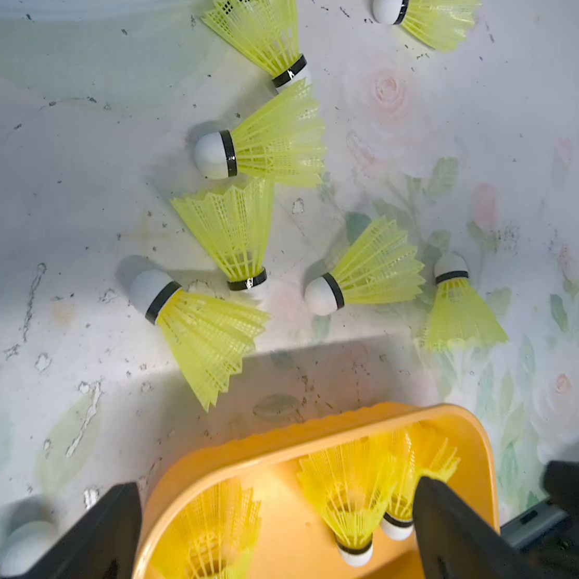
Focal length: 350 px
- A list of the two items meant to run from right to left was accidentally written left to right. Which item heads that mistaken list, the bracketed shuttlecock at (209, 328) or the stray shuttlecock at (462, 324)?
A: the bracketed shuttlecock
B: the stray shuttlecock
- A
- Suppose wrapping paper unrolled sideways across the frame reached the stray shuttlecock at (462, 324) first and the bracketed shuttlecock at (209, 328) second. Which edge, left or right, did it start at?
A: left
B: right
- B
